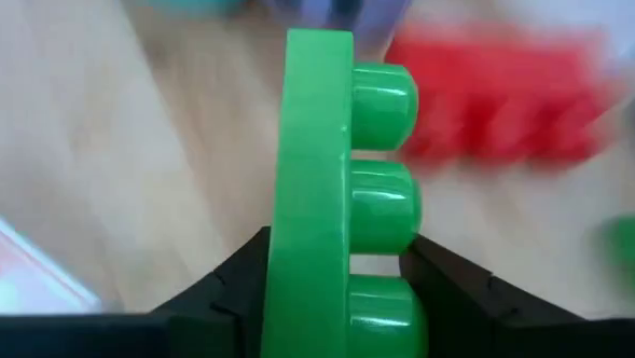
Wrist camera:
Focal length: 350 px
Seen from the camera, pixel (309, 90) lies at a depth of three inches.
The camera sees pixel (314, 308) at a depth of three inches.
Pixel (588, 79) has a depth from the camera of six inches.
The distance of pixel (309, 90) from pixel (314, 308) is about two inches.
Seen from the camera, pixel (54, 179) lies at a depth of six inches.
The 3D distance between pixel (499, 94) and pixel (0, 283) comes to eight inches.
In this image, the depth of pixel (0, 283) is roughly four inches.
